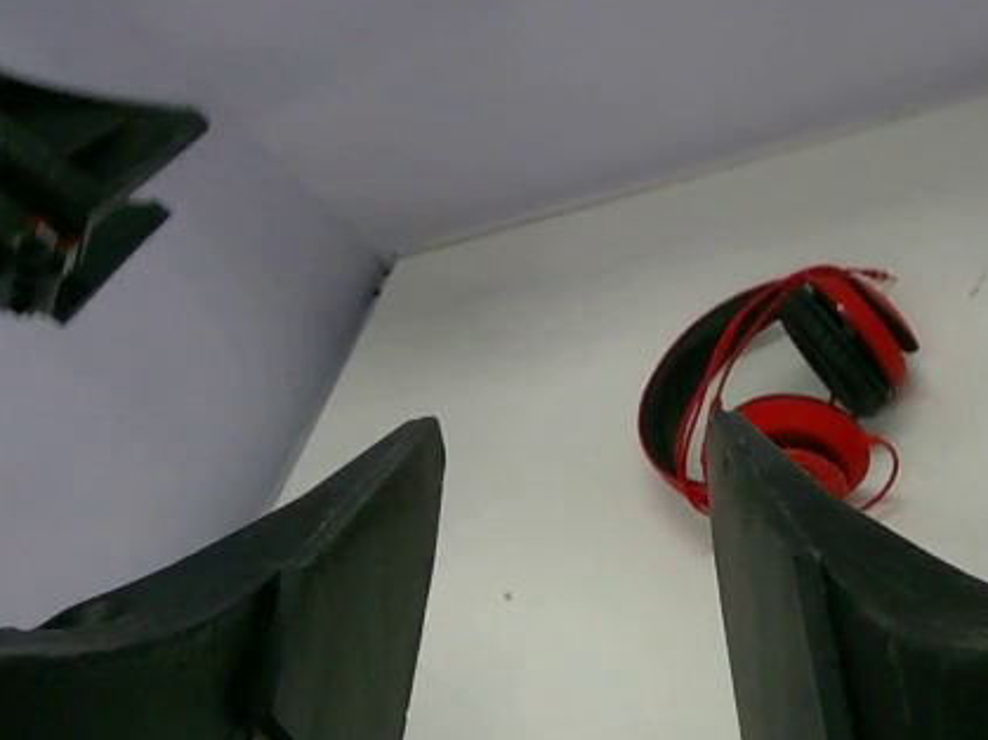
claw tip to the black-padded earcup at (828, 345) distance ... 41 cm
